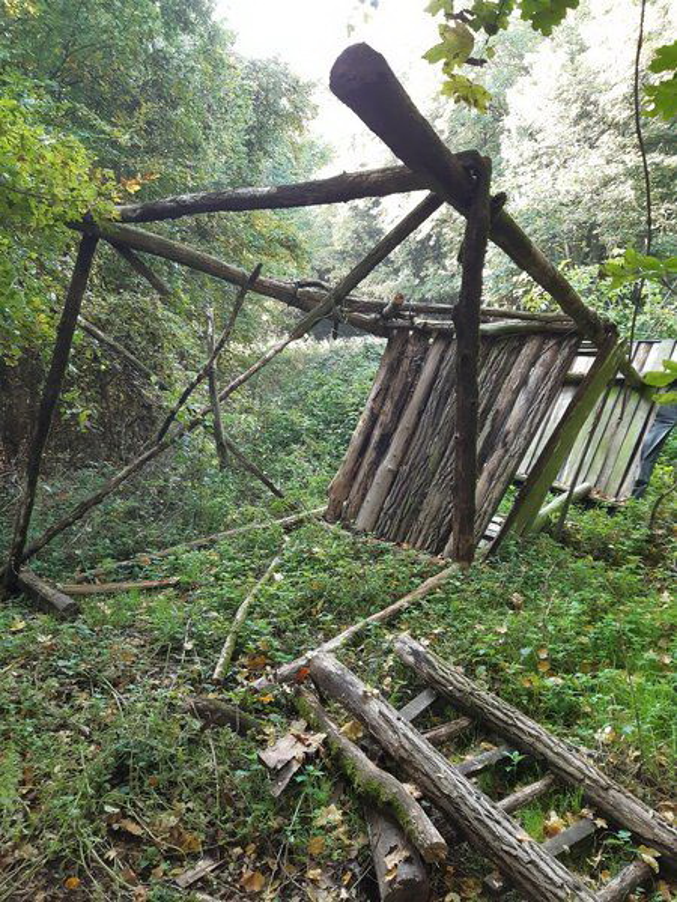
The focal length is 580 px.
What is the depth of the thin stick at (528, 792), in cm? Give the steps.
Endpoints: (500, 809), (553, 777)
Physical span ≈ 30.7 cm
Span in the image = sqrt((553 - 500)^2 + (809 - 777)^2) = 62 px
Depth = focal length * physical span / span in the image = 580 * 30.7 / 62 = 287.2 cm
